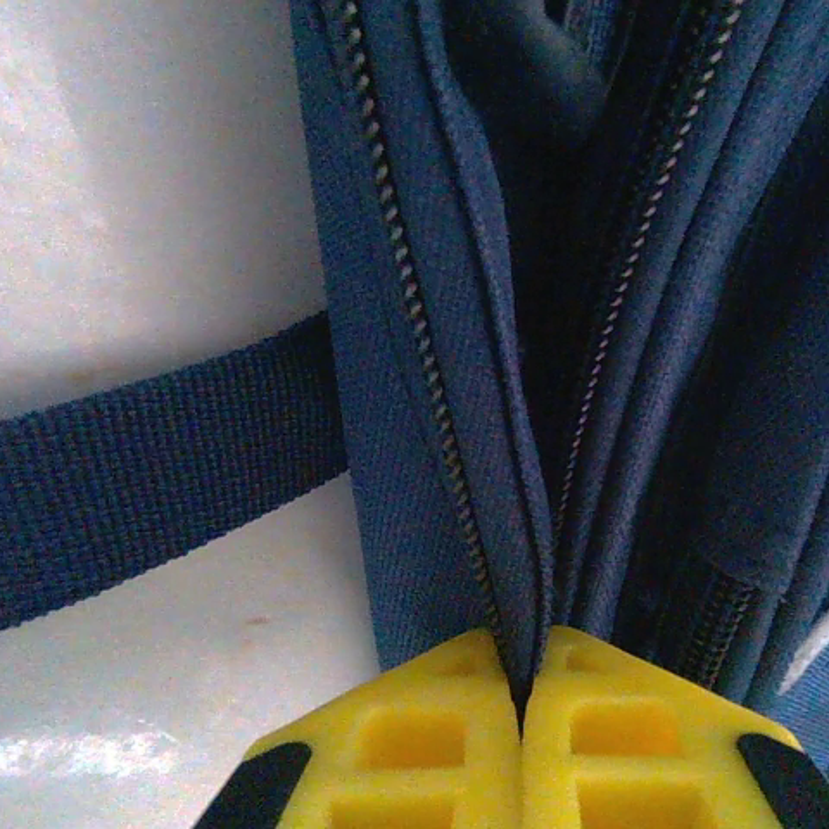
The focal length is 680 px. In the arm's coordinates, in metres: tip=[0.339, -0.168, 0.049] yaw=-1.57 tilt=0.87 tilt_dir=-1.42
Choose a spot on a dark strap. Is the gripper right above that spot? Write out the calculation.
Dark strap: at (132, 484)
Going straight down, the gripper lands at: (380, 578)
Error right in the picture: about -0.033 m
Error up in the picture: about 0.030 m
Picture right, in the arm's axes = (cos(yaw), sin(yaw)) = (cos(-1.57), sin(-1.57)) = (0.001, -1.000)
Picture up, in the arm's axes = (-sin(yaw), cos(yaw)) = (1.000, 0.001)
Move = error right * picture right + error up * picture up = -0.033 * (0.001, -1.000) + 0.030 * (1.000, 0.001) = (0.030, 0.033) m
Goal = tip + move = (0.339, -0.168) + (0.030, 0.033) = (0.369, -0.135) m
Length of the move = sqrt(0.030^2 + 0.033^2) = 0.045 m
Lined up (within 0.02 m)? 0.045 >= 0.02, so no
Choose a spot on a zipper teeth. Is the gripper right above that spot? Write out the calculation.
Zipper teeth: at (465, 512)
Going straight down, the gripper lands at: (380, 578)
Error right in the picture: about -0.010 m, ignoring height (the point only appears right of the landing spot because of the viewpoint)
Error up in the picture: about 0.028 m
Picture right, in the arm's axes = (cos(yaw), sin(yaw)) = (cos(-1.57), sin(-1.57)) = (0.001, -1.000)
Picture up, in the arm's axes = (-sin(yaw), cos(yaw)) = (1.000, 0.001)
Move = error right * picture right + error up * picture up = -0.010 * (0.001, -1.000) + 0.028 * (1.000, 0.001) = (0.028, 0.010) m
Goal = tip + move = (0.339, -0.168) + (0.028, 0.010) = (0.367, -0.158) m
Length of the move = sqrt(0.028^2 + 0.010^2) = 0.030 m
Lined up (within 0.02 m)? 0.030 >= 0.02, so no
